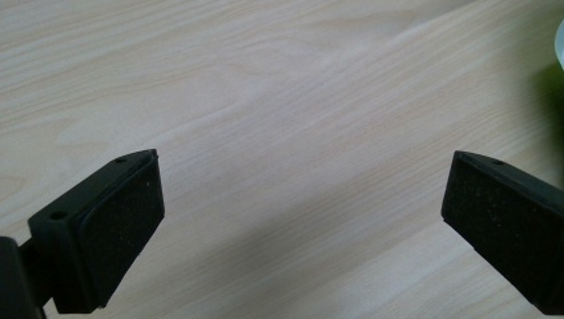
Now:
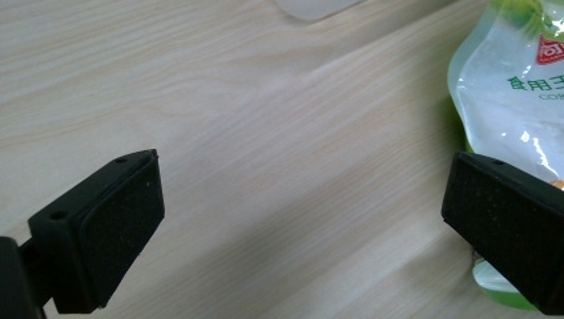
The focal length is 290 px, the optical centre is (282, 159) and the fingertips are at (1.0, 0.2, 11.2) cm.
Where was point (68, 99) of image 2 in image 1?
[157, 54]
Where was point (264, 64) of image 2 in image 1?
[346, 27]
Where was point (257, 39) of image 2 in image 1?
[338, 2]
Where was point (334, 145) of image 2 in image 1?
[419, 111]
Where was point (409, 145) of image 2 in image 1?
[498, 115]
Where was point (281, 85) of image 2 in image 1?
[363, 49]
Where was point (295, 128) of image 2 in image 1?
[379, 92]
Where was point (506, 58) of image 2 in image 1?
out of view
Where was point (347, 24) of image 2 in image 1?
out of view
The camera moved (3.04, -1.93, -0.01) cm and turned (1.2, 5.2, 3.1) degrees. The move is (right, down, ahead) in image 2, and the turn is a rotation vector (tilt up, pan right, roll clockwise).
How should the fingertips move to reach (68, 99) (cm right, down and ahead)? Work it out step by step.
Same point in image 1: (157, 54)
Lens distortion: small
Without the rotation = (157, 54) rotated by (-1.2, -5.2, -3.1) degrees = (120, 64)
Shift in x = 120 - 68 = 52 px
Pixels from centre = 120 - 282 = -162 px
Depth = (focal length * move right - pixels from centre * move ahead) / shift = (290 * 3.04 - (-162) * (-0.01)) / 52 = (881.6 - 1.62) / 52 = 879.98 / 52 = 16.9 cm
Right of the camera: about -12.6 cm
Down from the camera: about -3.6 cm
Offset = (right, down, depth) - fingertips = (-12.6, -3.6, 16.9) - (1.0, 0.2, 11.2) = (-13.6, -3.8, 5.7) cm
Is that point where the fingertips would close? no
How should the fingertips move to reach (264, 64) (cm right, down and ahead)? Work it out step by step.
Same point in image 1: (346, 27)
Lens distortion: small
Without the rotation = (346, 27) rotated by (-1.2, -5.2, -3.1) degrees = (312, 34)
Shift in x = 312 - 264 = 48 px
Pixels from centre = 312 - 282 = 30 px
Depth = (focal length * move right - pixels from centre * move ahead) / shift = (290 * 3.04 - 30 * (-0.01)) / 48 = (881.6 - (-0.3)) / 48 = 881.9 / 48 = 18.4 cm
Right of the camera = (x - centre x) * depth / focal length = (264 - 282) * 18.4 / 290 = -1.1 cm
Down from the camera = (y - centre y) * depth / focal length = (64 - 159) * 18.4 / 290 = -6.0 cm
Offset = (right, down, depth) - fingertips = (-1.1, -6.0, 18.4) - (1.0, 0.2, 11.2) = (-2.1, -6.2, 7.2) cm
Is that point where the fingertips would close? no
